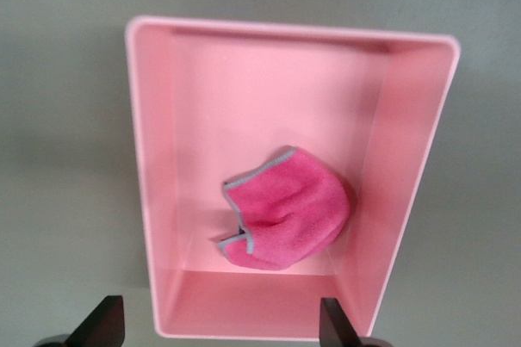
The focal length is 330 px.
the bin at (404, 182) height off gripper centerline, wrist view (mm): 43 up
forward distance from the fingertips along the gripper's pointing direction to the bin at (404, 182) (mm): 155
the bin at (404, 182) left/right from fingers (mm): 160 to the right
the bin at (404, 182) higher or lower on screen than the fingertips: higher
